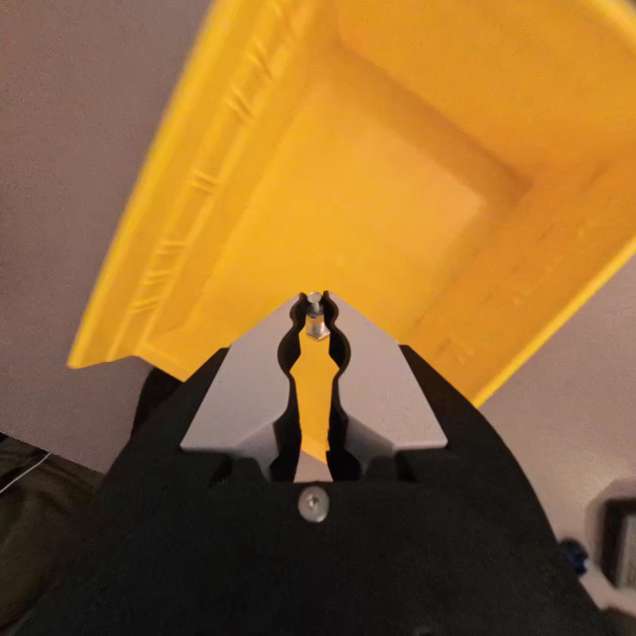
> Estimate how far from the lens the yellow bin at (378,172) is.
0.211 m
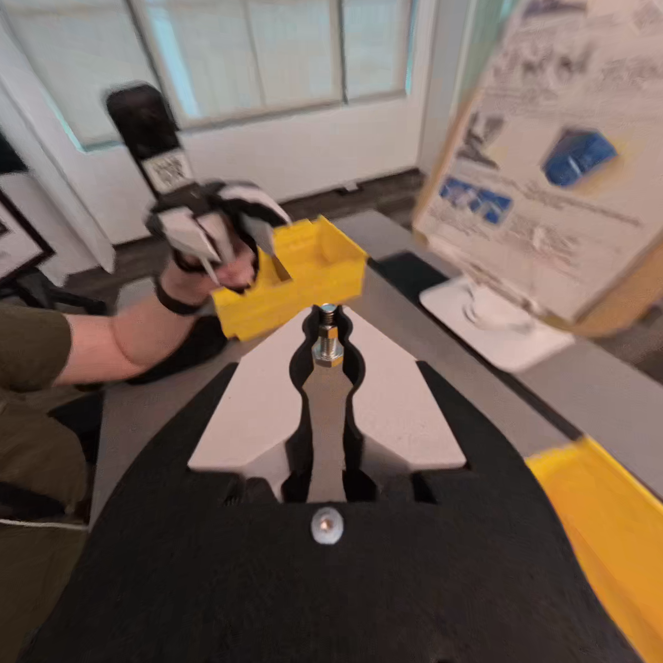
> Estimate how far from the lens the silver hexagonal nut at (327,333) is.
0.138 m
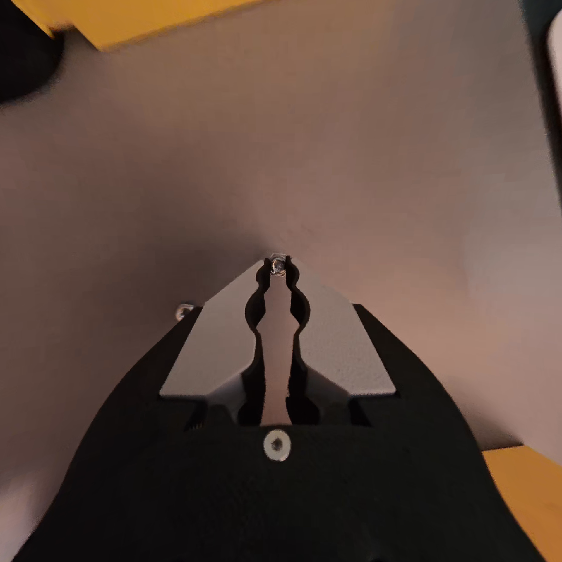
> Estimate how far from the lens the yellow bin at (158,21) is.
0.180 m
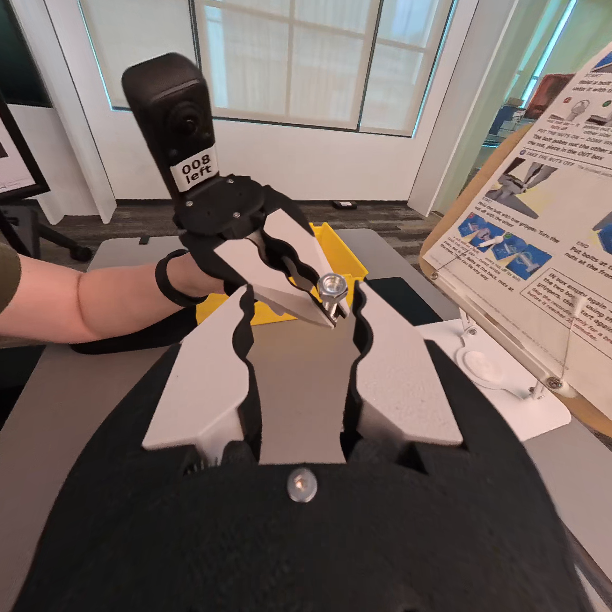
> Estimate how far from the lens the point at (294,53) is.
2.227 m
